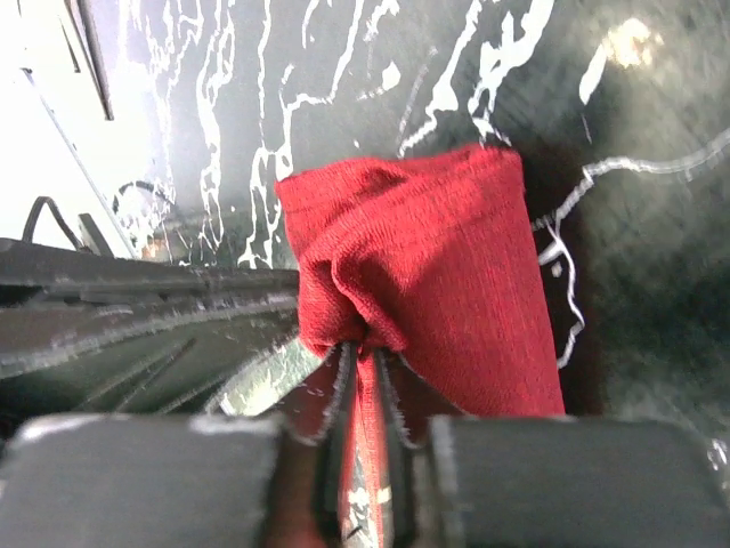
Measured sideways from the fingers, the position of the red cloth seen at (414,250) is 1.2 centimetres to the right.
